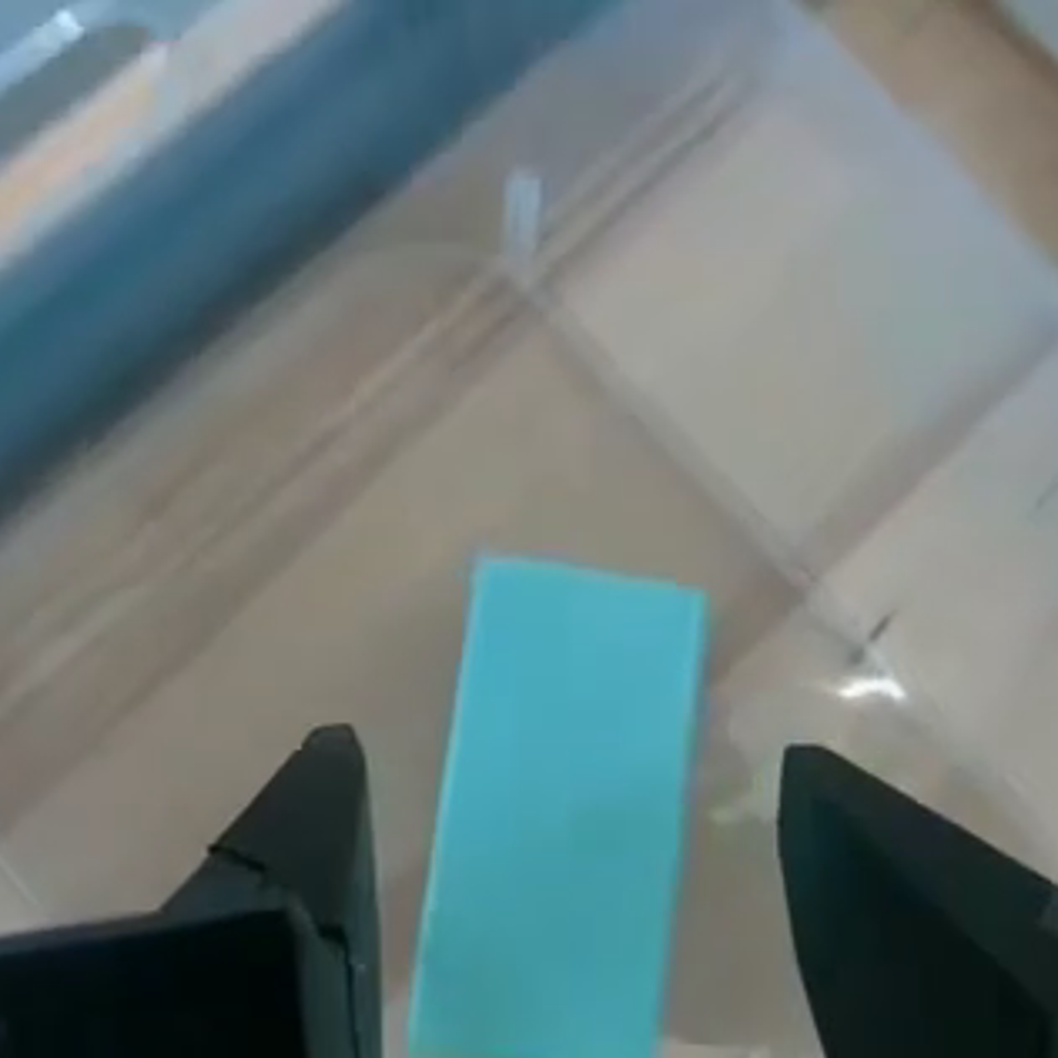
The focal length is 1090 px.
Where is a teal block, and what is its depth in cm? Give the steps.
Pixel: (567, 878)
Edge pixels: (439, 805), (684, 840)
Size in pixels = √((684 − 439)² + (840 − 805)²) = 247 px
Real size ≈ 3.0 cm
Depth = focal length × real size ÷ size in pixels = 1090 × 3.0 ÷ 247 = 13.2 cm
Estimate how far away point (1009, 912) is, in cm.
7.0
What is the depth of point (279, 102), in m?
0.15
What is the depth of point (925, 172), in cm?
18.5
